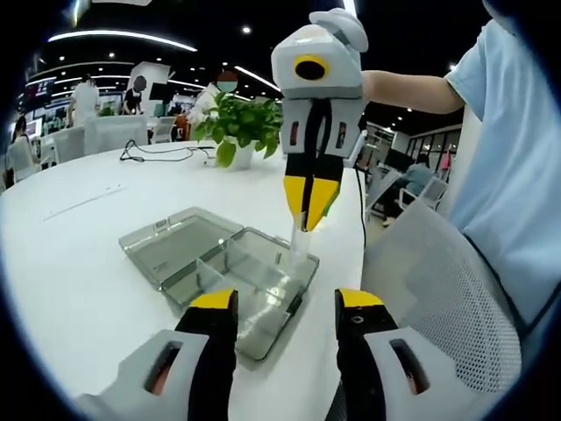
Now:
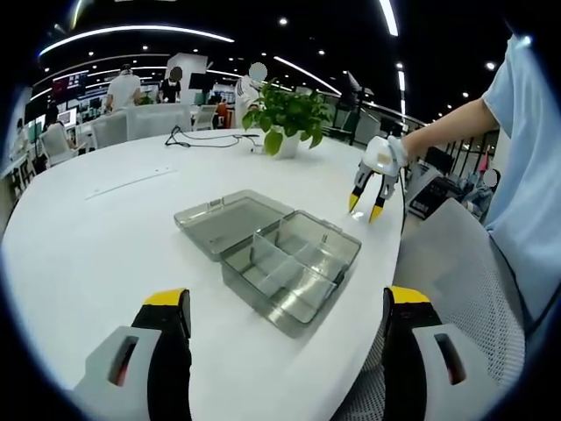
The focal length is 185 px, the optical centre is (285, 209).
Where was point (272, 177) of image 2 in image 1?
[224, 191]
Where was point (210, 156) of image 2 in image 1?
[163, 171]
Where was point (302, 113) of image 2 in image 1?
[255, 122]
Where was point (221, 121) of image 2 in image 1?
[180, 133]
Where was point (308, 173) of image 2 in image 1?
[263, 184]
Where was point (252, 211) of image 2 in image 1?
[198, 231]
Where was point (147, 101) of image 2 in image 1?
[108, 112]
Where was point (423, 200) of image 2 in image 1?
[385, 202]
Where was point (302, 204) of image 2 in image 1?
[252, 220]
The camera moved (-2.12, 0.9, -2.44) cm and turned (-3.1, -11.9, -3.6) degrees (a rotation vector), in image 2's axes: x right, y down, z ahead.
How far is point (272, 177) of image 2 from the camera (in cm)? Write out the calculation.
Match in image 1: (224, 191)
Lens distortion: small
Corrected for the turn = (224, 191) rotated by (3.1, 11.9, 3.6) degrees = (266, 179)
Disparity in x = 266 - 272 = -6 px, too small to triangulate
Depth ~ 52.3 cm
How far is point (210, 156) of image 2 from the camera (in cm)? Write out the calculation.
Match in image 1: (163, 171)
Lens distortion: too large to triangulate
Depth ~ 59.2 cm
